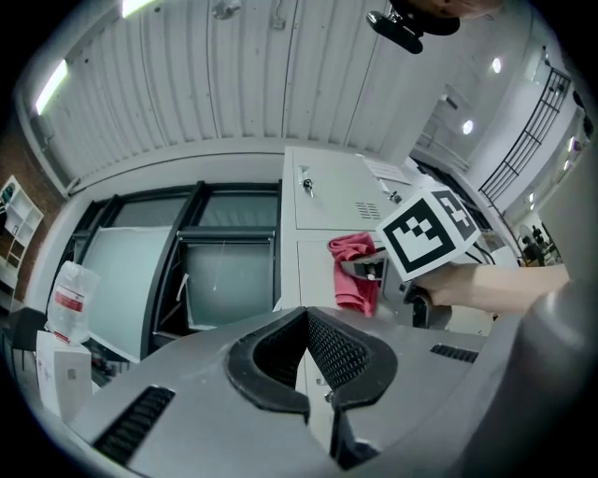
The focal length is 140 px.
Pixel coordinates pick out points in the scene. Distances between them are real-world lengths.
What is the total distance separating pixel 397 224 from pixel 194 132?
1980mm

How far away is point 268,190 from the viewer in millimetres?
1544

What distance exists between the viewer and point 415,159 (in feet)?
10.28

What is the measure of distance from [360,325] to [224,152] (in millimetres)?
1667

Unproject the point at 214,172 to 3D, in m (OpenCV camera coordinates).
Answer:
(-0.952, -0.715, 1.300)

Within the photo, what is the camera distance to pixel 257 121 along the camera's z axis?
116.8 cm

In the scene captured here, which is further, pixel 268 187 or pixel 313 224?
pixel 268 187

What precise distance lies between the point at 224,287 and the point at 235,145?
4.559ft

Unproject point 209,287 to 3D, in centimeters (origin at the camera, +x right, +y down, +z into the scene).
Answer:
(-76.5, 40.4, 100.9)

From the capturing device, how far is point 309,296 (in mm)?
227

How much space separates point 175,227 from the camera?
0.98m

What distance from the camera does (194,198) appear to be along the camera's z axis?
1.21 metres

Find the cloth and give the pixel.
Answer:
(351, 294)

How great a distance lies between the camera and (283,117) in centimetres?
116.0

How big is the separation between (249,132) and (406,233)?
1734 millimetres

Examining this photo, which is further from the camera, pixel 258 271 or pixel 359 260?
pixel 258 271

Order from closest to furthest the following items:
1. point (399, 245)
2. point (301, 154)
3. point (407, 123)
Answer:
1. point (399, 245)
2. point (301, 154)
3. point (407, 123)

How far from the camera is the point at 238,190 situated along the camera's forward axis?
4.905 ft
